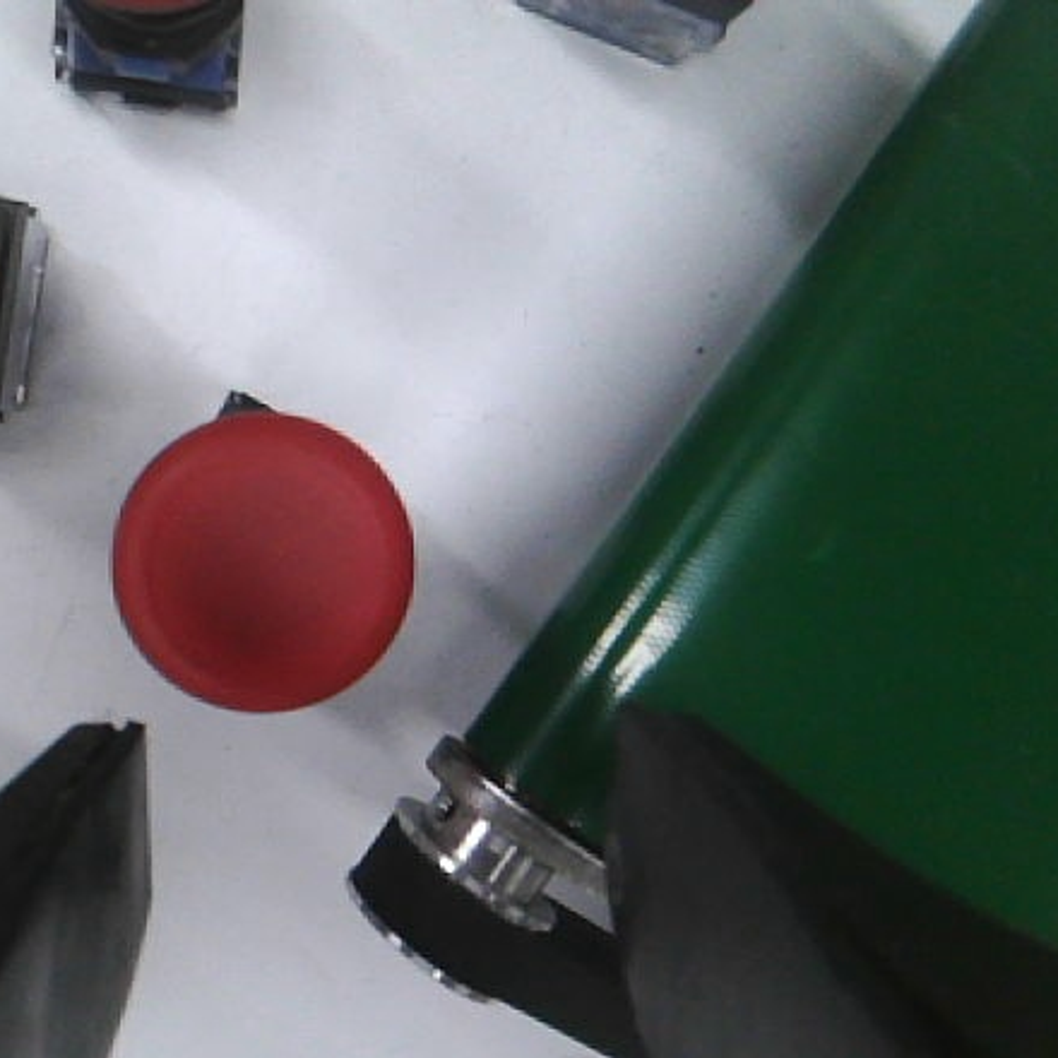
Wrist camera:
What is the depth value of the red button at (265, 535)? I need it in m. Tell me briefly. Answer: 0.147 m or so.
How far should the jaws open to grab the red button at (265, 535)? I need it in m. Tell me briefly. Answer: Approximately 0.037 m.
